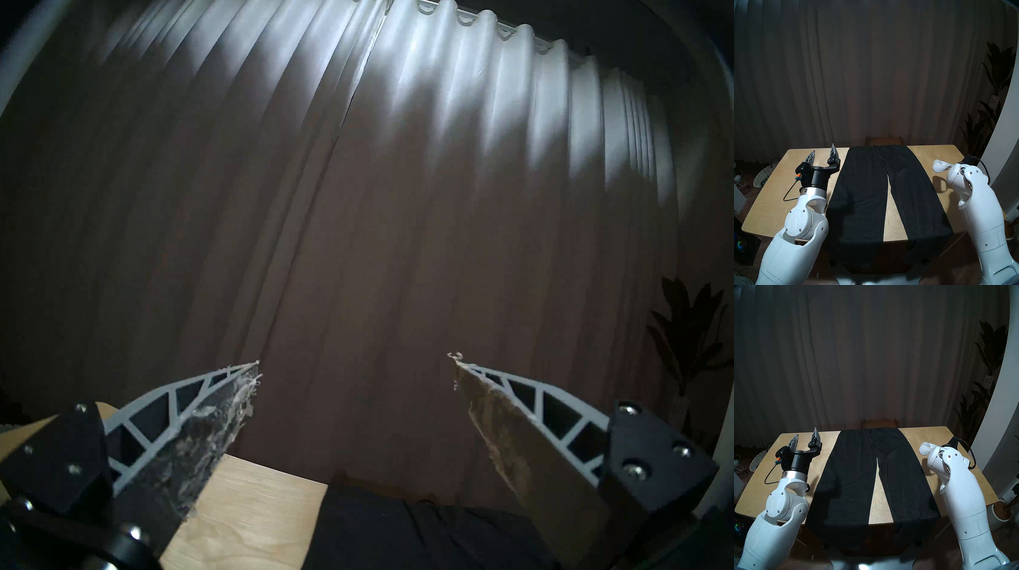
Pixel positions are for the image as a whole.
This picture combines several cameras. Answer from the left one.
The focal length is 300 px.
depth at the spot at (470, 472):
110 cm
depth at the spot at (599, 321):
114 cm
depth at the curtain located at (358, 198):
119 cm
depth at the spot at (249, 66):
120 cm
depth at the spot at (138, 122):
114 cm
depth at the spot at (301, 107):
119 cm
